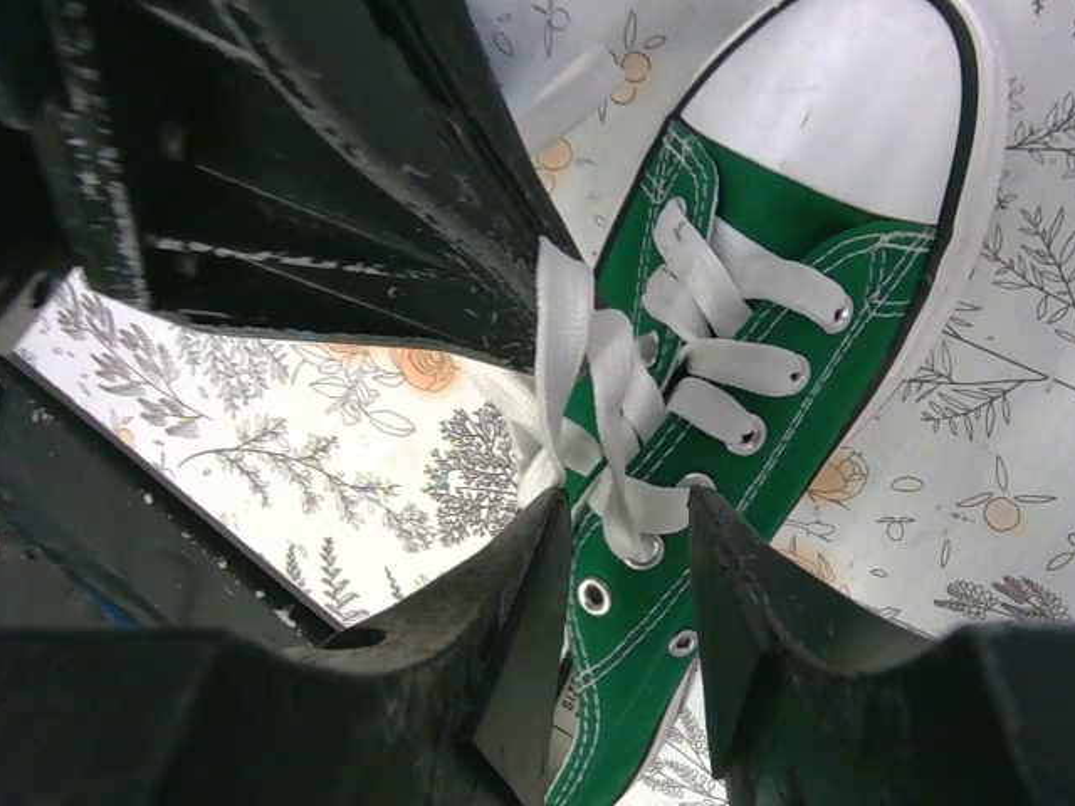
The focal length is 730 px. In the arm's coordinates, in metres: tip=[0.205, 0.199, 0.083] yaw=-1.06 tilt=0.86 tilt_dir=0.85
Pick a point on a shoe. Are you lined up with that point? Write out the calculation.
Shoe: at (775, 286)
Where the gripper would land if lowered vertically: (640, 493)
Error right in the picture ≈ 0.024 m
Error up in the picture ≈ 0.045 m
Picture right, in the arm's axes = (cos(yaw), sin(yaw)) = (cos(-1.06), sin(-1.06)) = (0.489, -0.872)
Picture up, in the arm's axes = (-sin(yaw), cos(yaw)) = (0.872, 0.489)
Move = error right * picture right + error up * picture up = 0.024 * (0.489, -0.872) + 0.045 * (0.872, 0.489) = (0.051, 0.001) m
Target = tip + move = (0.205, 0.199) + (0.051, 0.001) = (0.256, 0.200) m
Distance to move = sqrt(0.051^2 + 0.001^2) = 0.051 m
Lined up (within 0.02 m)? 0.051 >= 0.02, so no
